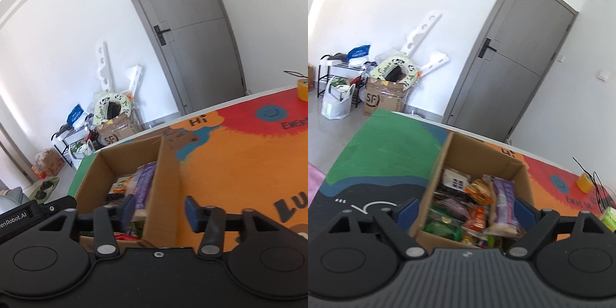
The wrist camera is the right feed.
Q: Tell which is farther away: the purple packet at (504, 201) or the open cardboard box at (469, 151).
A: The open cardboard box
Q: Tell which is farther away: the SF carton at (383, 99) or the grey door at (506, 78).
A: The grey door
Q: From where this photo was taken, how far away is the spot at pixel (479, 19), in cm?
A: 137.5 centimeters
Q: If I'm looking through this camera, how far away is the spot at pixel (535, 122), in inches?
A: 68.6 inches
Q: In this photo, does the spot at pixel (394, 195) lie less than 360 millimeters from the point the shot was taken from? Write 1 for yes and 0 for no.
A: 1
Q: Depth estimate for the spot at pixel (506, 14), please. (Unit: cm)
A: 133.4 centimeters
